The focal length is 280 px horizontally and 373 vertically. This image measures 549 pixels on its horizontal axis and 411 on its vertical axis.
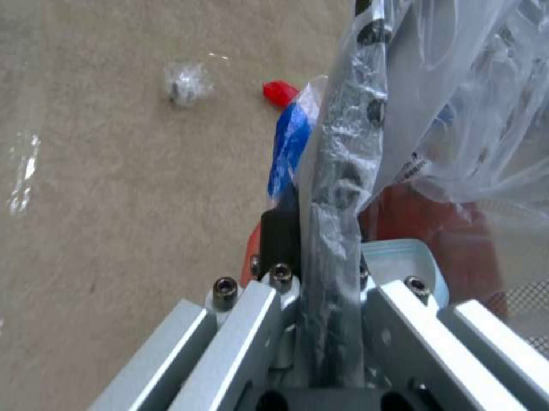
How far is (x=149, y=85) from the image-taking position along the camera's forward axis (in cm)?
60.3

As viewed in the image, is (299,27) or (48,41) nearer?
(48,41)

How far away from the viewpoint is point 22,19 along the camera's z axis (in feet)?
1.780

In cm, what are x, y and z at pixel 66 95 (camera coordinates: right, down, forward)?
(-39.1, -15.6, 51.6)

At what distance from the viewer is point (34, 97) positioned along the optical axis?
0.490 m

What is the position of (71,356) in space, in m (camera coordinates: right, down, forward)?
(-0.272, 0.151, 0.370)

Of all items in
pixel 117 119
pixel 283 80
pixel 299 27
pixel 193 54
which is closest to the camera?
pixel 117 119

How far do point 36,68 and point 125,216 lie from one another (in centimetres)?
28.1

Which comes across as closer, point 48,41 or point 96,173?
point 96,173

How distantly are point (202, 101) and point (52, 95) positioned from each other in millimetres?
280

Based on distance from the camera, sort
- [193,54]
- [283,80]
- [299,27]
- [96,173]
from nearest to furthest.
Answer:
[96,173] < [193,54] < [283,80] < [299,27]

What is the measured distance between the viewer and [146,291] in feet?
1.442

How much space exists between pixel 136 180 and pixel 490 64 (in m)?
0.514

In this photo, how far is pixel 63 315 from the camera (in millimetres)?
385

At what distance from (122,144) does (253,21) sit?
0.532 meters

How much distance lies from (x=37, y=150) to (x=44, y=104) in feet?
0.253

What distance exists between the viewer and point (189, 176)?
1.818ft

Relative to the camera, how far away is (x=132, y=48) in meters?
0.626

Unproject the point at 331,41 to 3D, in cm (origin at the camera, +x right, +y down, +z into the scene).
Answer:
(20.9, -45.4, 102.2)

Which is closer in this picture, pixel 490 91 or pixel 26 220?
pixel 490 91

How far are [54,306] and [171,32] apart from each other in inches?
21.10

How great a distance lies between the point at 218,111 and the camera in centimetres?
65.7

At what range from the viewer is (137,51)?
628 mm
